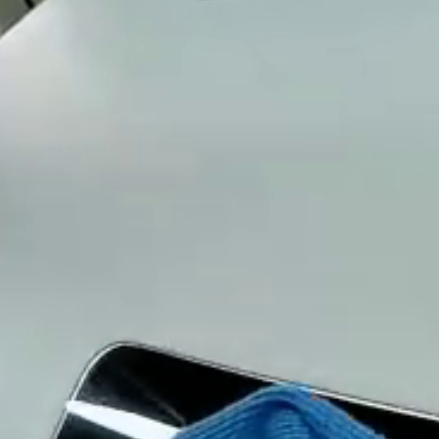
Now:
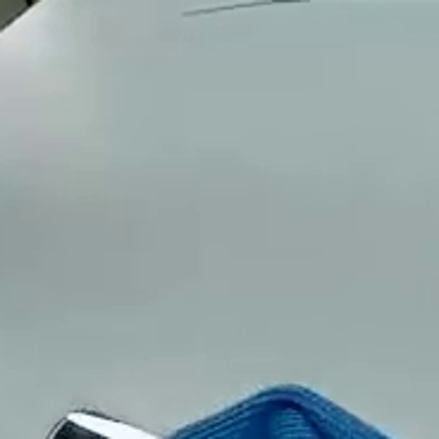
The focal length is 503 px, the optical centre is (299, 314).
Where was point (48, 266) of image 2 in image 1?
[62, 245]
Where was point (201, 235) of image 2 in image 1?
[215, 206]
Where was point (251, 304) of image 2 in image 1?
[267, 269]
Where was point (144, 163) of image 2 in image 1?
[155, 143]
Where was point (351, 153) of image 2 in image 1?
[361, 125]
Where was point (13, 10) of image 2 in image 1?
[15, 13]
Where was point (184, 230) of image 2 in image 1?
[198, 203]
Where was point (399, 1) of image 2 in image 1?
out of view
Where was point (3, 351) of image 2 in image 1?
[18, 330]
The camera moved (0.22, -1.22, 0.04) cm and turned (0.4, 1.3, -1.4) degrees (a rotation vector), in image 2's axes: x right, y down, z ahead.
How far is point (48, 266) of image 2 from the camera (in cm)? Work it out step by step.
In image 1: (62, 245)
Lens distortion: too large to triangulate
Depth by eye ~ 23.3 cm
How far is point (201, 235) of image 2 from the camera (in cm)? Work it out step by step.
In image 1: (215, 206)
Lens distortion: small
With the camera's turn undone = (215, 206) rotated by (-0.4, -1.3, 1.4) degrees = (206, 207)
Parallax in y = 207 - 235 = -28 px
Pixels from centre = 207 - 314 = -107 px
Depth = (focal length * move down - pixels from centre * move ahead) / parallax = (503 * (-1.22) - (-107) * 0.04) / (-28) = (-613.66 - (-4.28)) / (-28) = -609.38 / (-28) = 21.8 cm
